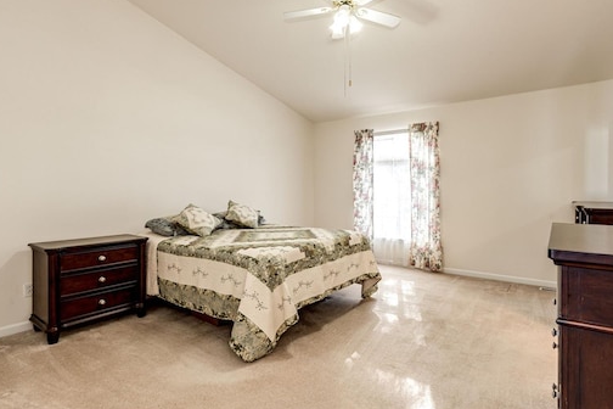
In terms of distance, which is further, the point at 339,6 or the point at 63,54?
the point at 63,54

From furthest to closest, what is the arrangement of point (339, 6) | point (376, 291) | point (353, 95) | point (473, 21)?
point (353, 95), point (376, 291), point (473, 21), point (339, 6)

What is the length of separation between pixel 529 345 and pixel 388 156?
334 cm

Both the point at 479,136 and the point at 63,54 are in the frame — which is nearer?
the point at 63,54

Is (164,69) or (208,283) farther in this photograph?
(164,69)

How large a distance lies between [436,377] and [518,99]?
3.66 m

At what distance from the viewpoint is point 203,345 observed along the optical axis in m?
2.62

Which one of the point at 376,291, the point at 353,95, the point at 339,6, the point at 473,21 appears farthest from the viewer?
the point at 353,95

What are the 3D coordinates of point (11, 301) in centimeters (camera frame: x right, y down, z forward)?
(-244, 80, 285)

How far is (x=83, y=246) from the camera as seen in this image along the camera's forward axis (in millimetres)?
2749

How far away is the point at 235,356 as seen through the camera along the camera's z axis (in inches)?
96.2

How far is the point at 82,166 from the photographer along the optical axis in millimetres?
3225

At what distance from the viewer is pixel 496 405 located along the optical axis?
6.07ft

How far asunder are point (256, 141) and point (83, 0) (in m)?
2.54

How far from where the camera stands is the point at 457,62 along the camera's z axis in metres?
3.65

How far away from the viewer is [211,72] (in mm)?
4383

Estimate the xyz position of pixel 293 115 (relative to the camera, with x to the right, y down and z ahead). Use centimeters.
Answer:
(-22, -156, 573)

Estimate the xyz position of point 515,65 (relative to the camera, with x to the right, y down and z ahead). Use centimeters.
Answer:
(227, -152, 352)

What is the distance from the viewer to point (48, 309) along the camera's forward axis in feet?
8.64

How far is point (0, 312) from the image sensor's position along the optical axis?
279cm

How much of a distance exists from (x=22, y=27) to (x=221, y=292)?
2.82 metres

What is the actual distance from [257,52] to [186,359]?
3.48 meters

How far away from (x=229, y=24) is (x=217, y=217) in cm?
222
